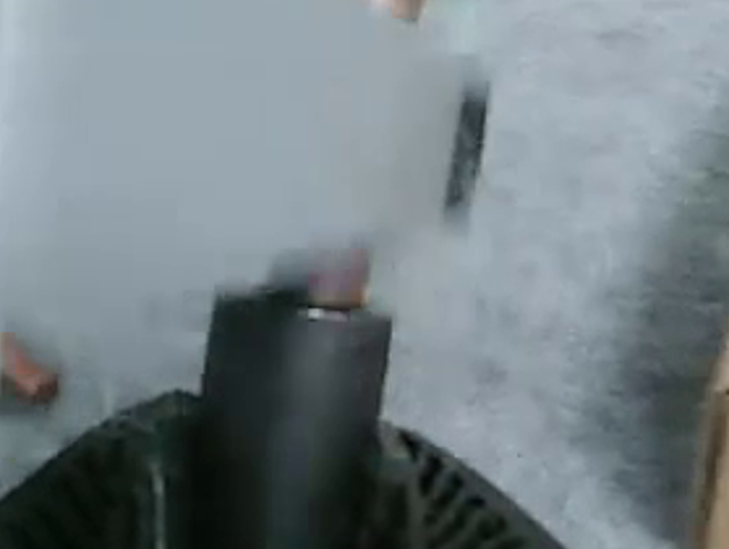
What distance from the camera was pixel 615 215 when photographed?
31.7cm

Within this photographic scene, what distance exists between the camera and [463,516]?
0.360 feet

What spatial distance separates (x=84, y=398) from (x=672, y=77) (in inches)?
8.29

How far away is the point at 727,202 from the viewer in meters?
0.32

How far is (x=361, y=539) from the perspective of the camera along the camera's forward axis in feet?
0.40

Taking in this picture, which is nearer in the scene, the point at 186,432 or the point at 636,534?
the point at 186,432

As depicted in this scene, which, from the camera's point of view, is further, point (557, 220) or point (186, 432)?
point (557, 220)

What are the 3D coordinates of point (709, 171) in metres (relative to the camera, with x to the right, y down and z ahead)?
(0.096, -0.029, 0.330)

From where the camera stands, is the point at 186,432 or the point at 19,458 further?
the point at 19,458

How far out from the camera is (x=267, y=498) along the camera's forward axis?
0.380 feet

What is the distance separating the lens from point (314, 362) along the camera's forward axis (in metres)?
0.12

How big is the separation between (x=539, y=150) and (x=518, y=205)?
0.094 ft

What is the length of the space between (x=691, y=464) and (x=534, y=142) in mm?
128

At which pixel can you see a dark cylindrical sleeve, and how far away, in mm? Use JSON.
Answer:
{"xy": [278, 416], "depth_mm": 115}

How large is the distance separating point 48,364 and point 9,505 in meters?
0.18

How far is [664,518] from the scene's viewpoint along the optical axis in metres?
0.24

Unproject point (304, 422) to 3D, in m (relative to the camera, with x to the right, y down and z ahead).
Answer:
(-0.006, 0.014, 0.115)

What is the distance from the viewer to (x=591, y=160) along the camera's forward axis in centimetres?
33.8
